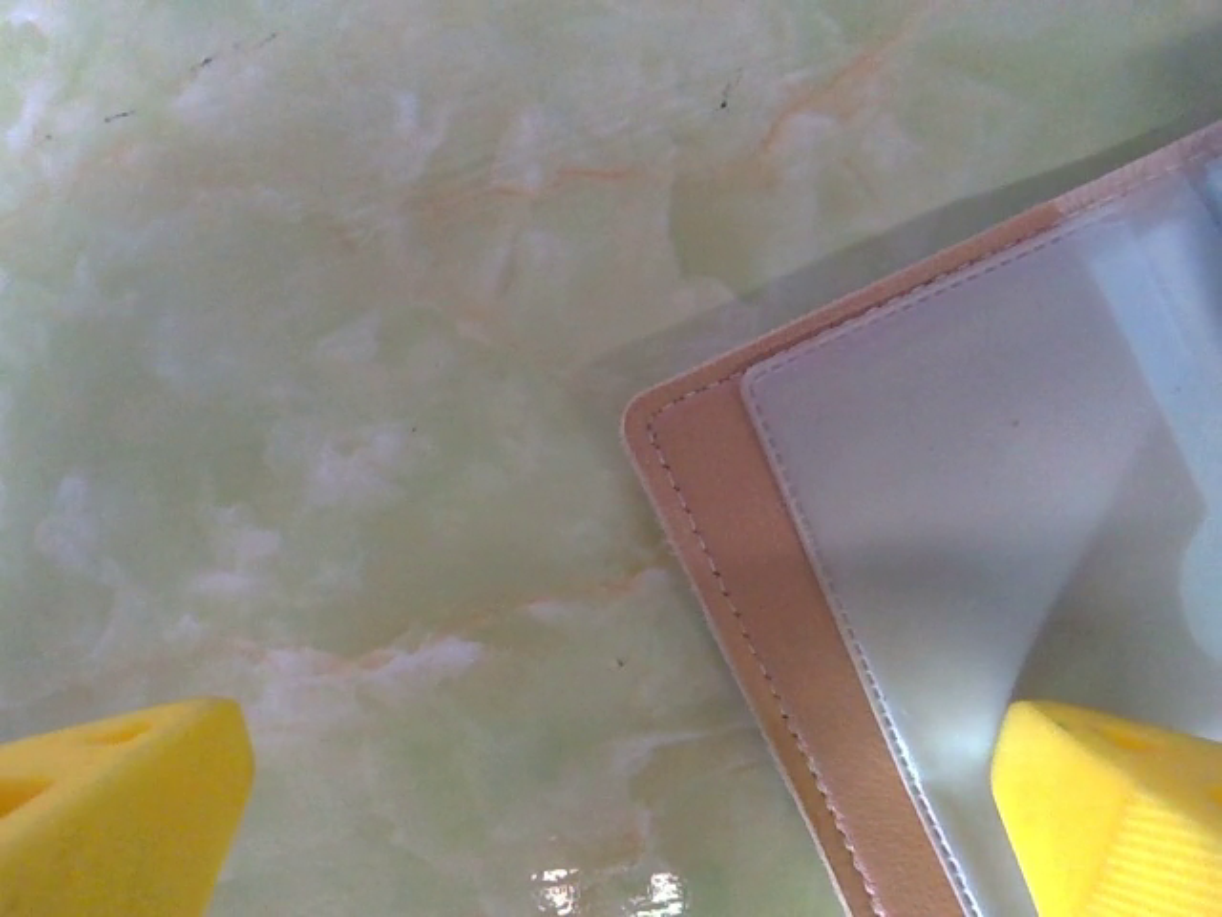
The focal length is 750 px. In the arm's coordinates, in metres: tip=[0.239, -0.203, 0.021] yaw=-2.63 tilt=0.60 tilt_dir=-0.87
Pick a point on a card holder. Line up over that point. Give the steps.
Card holder: at (940, 497)
Where the gripper would land: (629, 676)
Offset right in the picture ~ 0.041 m
Offset up in the picture ~ 0.025 m
Picture right, in the arm's axes = (cos(yaw), sin(yaw)) = (cos(-2.63), sin(-2.63)) = (-0.872, -0.490)
Picture up, in the arm's axes = (-sin(yaw), cos(yaw)) = (0.490, -0.872)
Move = offset right * picture right + offset up * picture up = 0.041 * (-0.872, -0.490) + 0.025 * (0.490, -0.872) = (-0.024, -0.042) m
Target = tip + move = (0.239, -0.203) + (-0.024, -0.042) = (0.215, -0.245) m
Distance to move = sqrt((-0.024)**2 + (-0.042)**2) = 0.048 m
Lined up before the move (within 0.02 m)? 0.048 >= 0.02, so no
